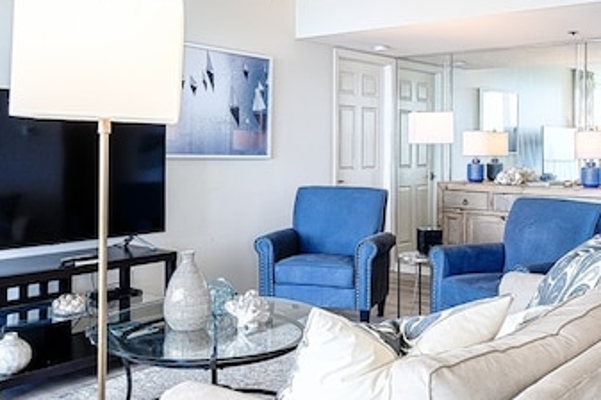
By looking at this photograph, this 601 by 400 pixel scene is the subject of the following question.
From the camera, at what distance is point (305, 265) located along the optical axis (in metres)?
4.35

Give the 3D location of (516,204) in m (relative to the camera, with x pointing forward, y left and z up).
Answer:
(4.08, -1.34, -0.03)

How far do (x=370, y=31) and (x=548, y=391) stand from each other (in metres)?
4.09

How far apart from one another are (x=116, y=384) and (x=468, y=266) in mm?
2009

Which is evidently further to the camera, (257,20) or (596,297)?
(257,20)

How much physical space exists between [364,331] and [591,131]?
13.8ft

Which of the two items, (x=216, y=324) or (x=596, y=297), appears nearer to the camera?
(x=596, y=297)

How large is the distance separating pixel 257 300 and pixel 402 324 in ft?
3.74

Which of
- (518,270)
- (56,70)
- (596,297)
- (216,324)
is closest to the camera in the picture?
(56,70)

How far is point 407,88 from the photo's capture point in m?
6.70

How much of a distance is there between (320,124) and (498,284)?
8.48 ft

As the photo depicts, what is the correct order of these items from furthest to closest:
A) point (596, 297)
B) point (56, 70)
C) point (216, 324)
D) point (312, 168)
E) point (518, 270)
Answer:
point (312, 168), point (518, 270), point (216, 324), point (596, 297), point (56, 70)

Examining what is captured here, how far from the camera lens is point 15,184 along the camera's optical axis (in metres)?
3.51

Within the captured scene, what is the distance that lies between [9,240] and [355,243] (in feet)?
7.13

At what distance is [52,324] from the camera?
367cm

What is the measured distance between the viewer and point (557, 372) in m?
1.34

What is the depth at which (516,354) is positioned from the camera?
140cm

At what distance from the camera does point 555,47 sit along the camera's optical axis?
553cm

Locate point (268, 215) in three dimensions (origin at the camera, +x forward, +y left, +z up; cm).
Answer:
(535, 25, -11)

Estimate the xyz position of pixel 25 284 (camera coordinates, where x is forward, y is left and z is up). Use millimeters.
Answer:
(3444, 1339, -405)

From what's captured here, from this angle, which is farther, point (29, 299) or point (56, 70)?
point (29, 299)

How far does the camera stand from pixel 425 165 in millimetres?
7007

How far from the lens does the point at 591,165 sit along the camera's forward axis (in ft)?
18.2
